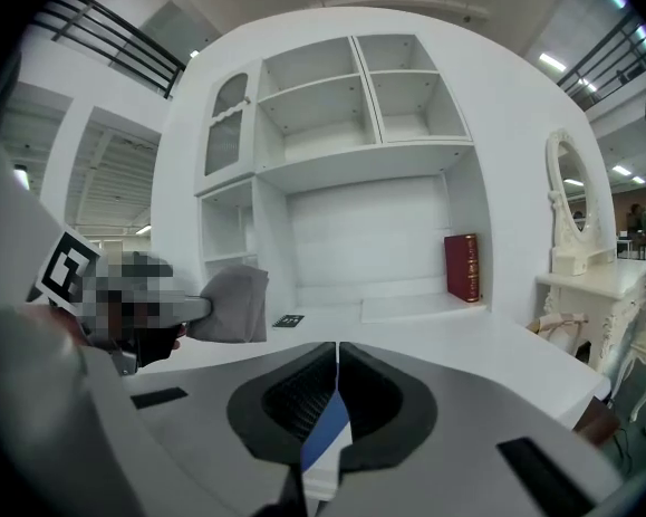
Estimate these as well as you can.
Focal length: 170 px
**How far is the spot at pixel (411, 145) from where the picture was taken? In cm, please. Return JSON.**
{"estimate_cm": 39.0}

**Is the spot at pixel (185, 242) farther from the camera than the spot at pixel (425, 132), or is it the other way around? Return JSON.**
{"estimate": "spot at pixel (185, 242)"}

**How far from the camera would you say the spot at pixel (185, 276) is? In cm, please. Return JSON.**
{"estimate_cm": 101.4}

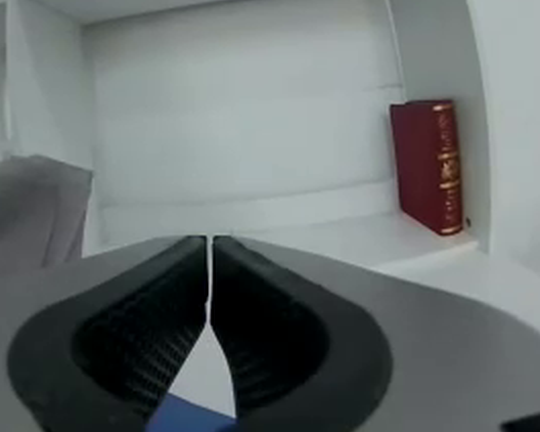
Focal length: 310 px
**How far is the spot at pixel (279, 54) from where the picture was taken? In cm, please. Return JSON.**
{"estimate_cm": 58.7}

**How far from the camera would you say the spot at pixel (444, 258) is? In cm, please. Return JSON.**
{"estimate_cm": 49.8}

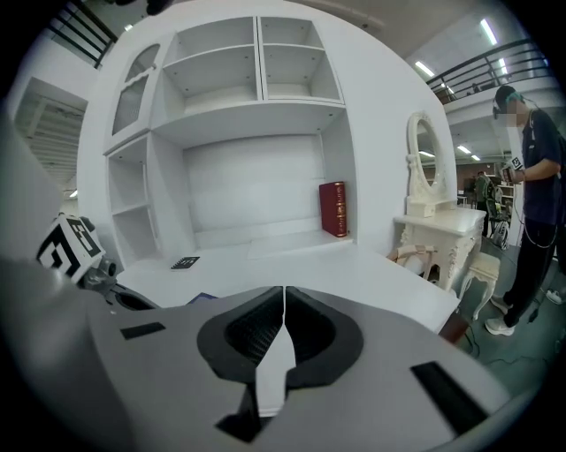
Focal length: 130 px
**How far is the red book located at (333, 208) from where the picture was taken? In cm, please. Return JSON.**
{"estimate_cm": 53.0}

**How far from the camera would you say the spot at pixel (347, 154) is? In cm, please. Return JSON.**
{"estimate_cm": 43.6}

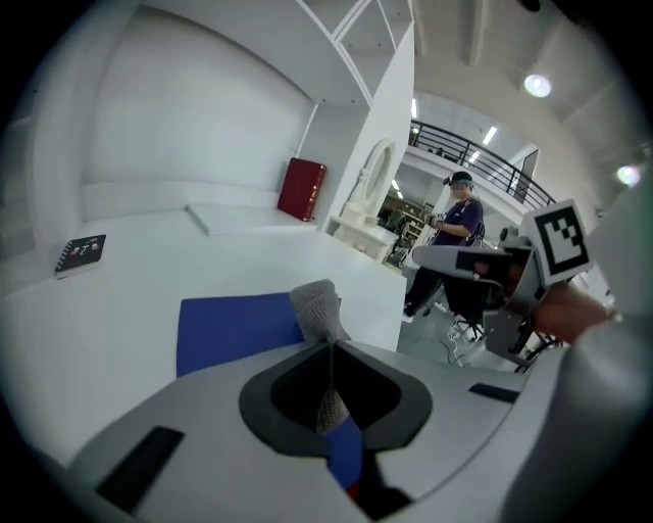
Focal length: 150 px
**How far is the spot at pixel (223, 224) from where the picture was taken? In cm, please. Return JSON.**
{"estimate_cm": 31.3}

**How far from the camera would you say the blue book located at (232, 326) is? In cm, please. Return JSON.**
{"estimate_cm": 13.8}

